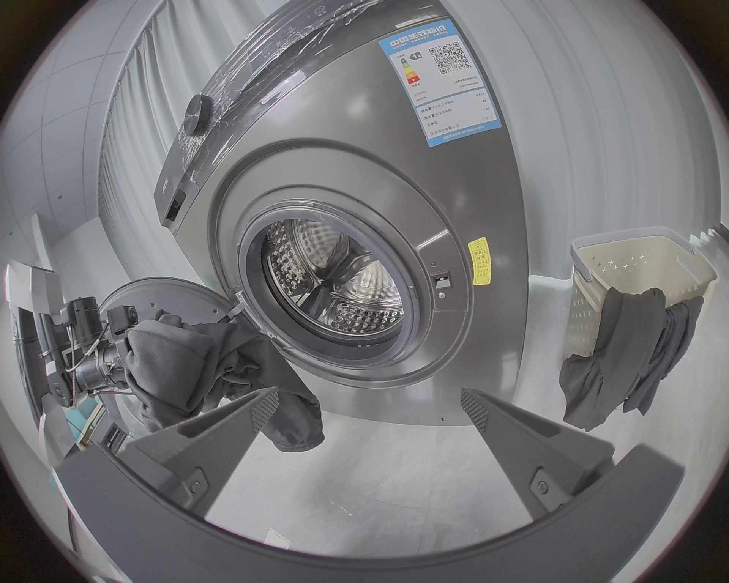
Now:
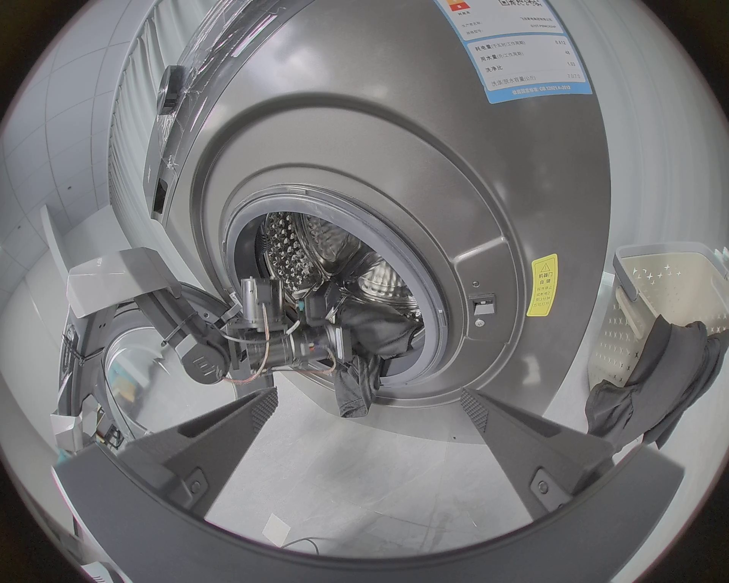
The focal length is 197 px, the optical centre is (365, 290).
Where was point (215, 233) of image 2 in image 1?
[228, 239]
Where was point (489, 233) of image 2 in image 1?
[437, 228]
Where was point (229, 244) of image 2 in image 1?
[243, 246]
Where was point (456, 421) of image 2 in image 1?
[441, 399]
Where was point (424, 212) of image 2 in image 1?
[393, 217]
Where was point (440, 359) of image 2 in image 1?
[417, 332]
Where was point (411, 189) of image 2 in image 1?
[383, 202]
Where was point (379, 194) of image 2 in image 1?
[363, 206]
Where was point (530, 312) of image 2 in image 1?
[475, 282]
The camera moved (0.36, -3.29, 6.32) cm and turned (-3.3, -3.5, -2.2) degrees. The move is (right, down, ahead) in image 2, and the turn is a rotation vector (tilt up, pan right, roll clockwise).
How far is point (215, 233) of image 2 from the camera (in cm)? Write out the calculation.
In image 1: (228, 239)
Lens distortion: too large to triangulate
Depth ≈ 23.8 cm
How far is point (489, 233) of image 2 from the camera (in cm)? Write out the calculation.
In image 1: (437, 228)
Lens distortion: too large to triangulate
Depth ≈ 11.5 cm
